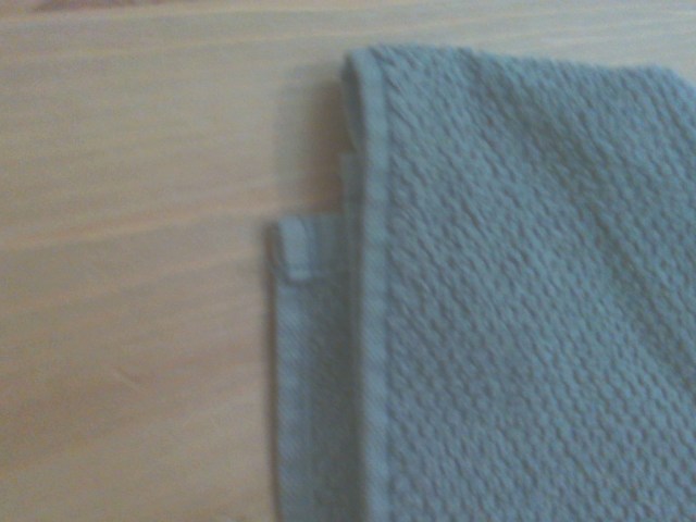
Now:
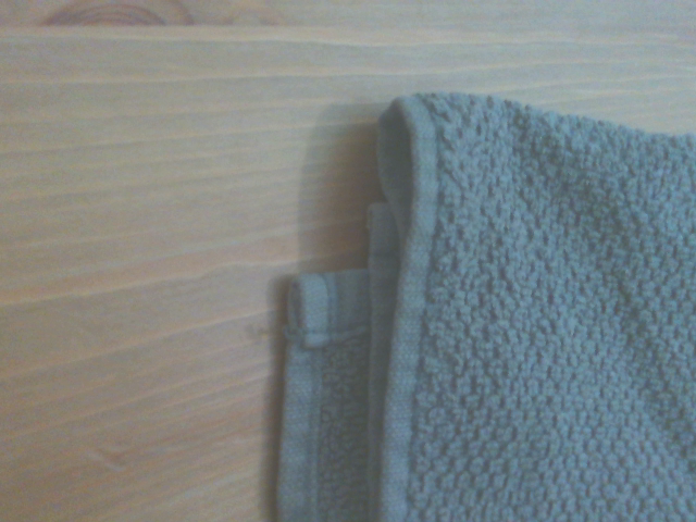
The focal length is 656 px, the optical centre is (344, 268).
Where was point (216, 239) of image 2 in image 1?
[203, 189]
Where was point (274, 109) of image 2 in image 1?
[244, 73]
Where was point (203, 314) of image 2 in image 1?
[198, 255]
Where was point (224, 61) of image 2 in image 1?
[194, 35]
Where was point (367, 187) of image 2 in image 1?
[338, 137]
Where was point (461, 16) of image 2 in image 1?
out of view
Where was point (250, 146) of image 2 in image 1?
[225, 107]
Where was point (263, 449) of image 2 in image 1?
[266, 372]
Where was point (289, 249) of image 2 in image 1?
[271, 195]
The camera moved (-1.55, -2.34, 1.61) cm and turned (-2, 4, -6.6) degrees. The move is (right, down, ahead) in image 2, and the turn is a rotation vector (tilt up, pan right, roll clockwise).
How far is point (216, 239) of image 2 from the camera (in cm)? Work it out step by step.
In image 1: (203, 189)
Lens distortion: small
Corrected for the turn = (203, 189) rotated by (2, -4, 6.6) degrees = (165, 145)
Parallax in y = 145 - 239 = -94 px
Pixels from centre = 145 - 268 = -123 px
Depth = (focal length * move down - pixels from centre * move ahead) / parallax = (656 * (-2.34) - (-123) * 1.61) / (-94) = (-1535.04 - (-198.03)) / (-94) = -1337.01 / (-94) = 14.2 cm
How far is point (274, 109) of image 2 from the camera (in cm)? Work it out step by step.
In image 1: (244, 73)
Lens distortion: small
Corrected for the turn = (244, 73) rotated by (2, -4, 6.6) degrees = (220, 32)
Parallax in y = 32 - 109 = -77 px
Pixels from centre = 32 - 268 = -236 px
Depth = (focal length * move down - pixels from centre * move ahead) / parallax = (656 * (-2.34) - (-236) * 1.61) / (-77) = (-1535.04 - (-379.96)) / (-77) = -1155.08 / (-77) = 15.0 cm
